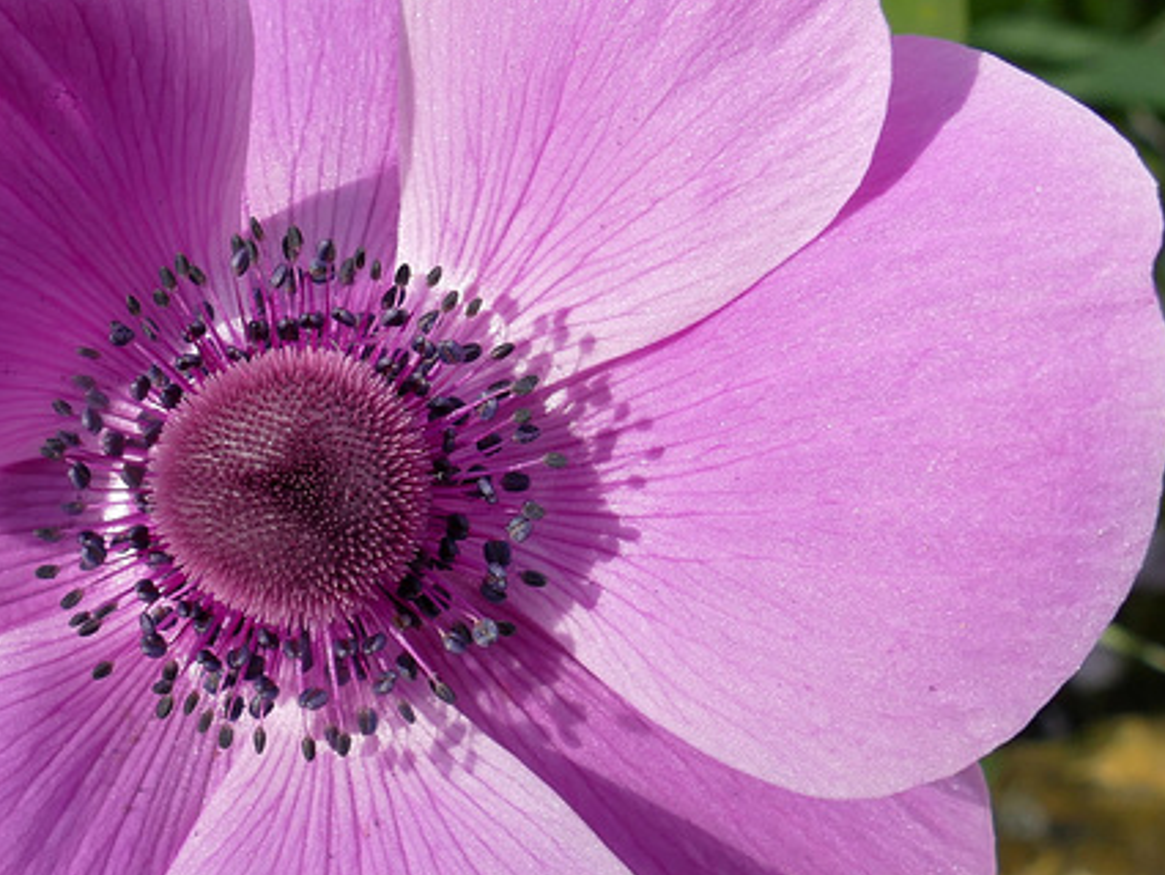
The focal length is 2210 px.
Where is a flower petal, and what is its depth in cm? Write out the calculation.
Pixel: (892, 453)
Edges: (714, 752), (1100, 122)
Apparent size = √((1100 − 714)² + (752 − 122)²) = 739 px
True size ≈ 3.2 cm
Depth = focal length × true size ÷ apparent size = 2210 × 3.2 ÷ 739 = 9.6 cm
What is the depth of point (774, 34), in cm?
9.3
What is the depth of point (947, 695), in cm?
9.4
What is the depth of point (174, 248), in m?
0.107
